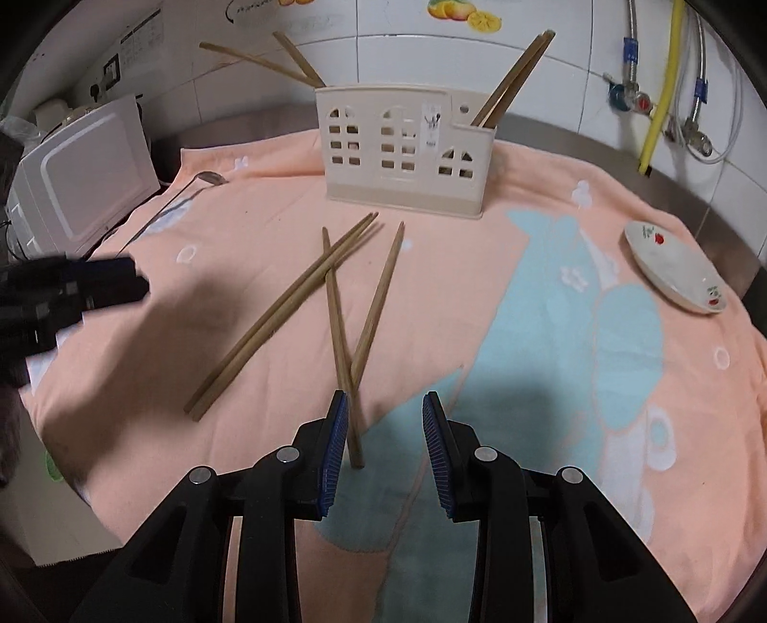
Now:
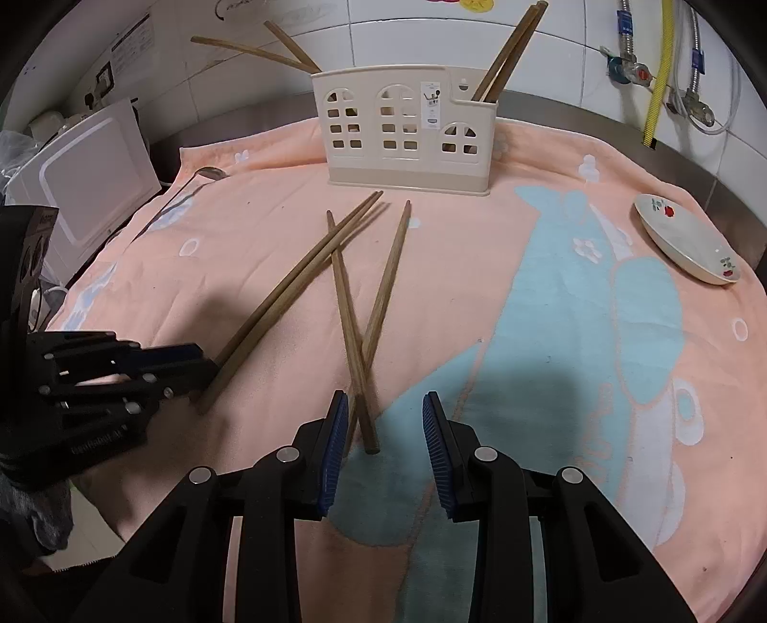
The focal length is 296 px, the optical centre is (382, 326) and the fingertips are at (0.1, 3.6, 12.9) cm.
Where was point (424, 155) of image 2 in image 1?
[420, 177]
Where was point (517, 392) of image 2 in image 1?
[494, 417]
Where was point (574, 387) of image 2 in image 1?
[549, 414]
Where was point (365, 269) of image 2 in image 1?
[356, 290]
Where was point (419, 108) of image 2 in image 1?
[419, 130]
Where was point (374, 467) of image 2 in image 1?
[358, 481]
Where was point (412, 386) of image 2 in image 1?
[396, 407]
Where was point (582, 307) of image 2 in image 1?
[563, 336]
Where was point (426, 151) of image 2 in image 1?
[422, 172]
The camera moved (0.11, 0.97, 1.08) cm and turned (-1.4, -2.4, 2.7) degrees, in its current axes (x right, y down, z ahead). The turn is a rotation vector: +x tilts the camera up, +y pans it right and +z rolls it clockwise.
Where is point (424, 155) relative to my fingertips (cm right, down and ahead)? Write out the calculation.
Match in image 1: (420, 177)
Lens distortion: too large to triangulate
Estimated depth ≈ 26.9 cm
Right of the camera ≈ 4.4 cm
Down from the camera ≈ -17.7 cm
From the fingertips = (right, down, depth) - fingertips = (4.4, -17.7, 26.9) - (0.1, 3.6, 12.9) = (4.3, -21.3, 14.0) cm
Would closing now pinch that exact spot? no
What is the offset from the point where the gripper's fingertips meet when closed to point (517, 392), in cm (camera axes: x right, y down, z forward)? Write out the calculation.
Match in image 1: (494, 417)
Lens distortion: too large to triangulate
Estimated depth ≈ 14.5 cm
Right of the camera ≈ 7.3 cm
Down from the camera ≈ 3.6 cm
From the fingertips = (right, down, depth) - fingertips = (7.3, 3.6, 14.5) - (0.1, 3.6, 12.9) = (7.2, 0.0, 1.6) cm
Would closing now pinch that exact spot? no
